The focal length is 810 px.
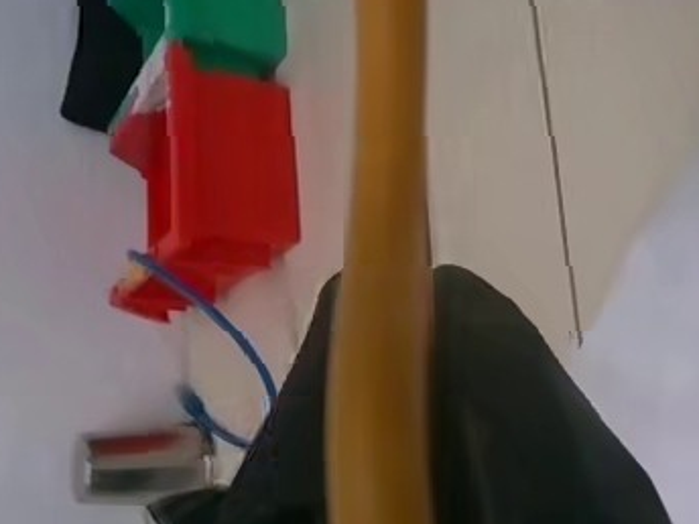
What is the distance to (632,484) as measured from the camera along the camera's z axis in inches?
2.48

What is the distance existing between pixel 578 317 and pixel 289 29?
0.33 meters

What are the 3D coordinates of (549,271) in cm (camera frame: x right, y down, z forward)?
(6.9, 0.3, 27.9)

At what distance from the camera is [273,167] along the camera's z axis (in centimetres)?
49.0

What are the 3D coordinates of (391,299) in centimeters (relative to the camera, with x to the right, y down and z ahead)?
(0.3, 0.3, 6.6)

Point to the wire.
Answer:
[383,153]

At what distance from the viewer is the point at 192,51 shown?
1.620ft

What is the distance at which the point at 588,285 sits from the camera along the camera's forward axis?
0.853ft

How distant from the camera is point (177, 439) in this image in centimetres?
57.2

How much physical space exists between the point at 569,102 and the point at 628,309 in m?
0.08

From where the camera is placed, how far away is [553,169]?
0.28m

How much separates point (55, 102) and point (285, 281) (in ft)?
0.95

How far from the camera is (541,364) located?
0.222ft

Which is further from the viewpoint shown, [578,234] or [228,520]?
[578,234]

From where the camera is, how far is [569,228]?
10.62 inches

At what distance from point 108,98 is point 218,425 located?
28.4 cm
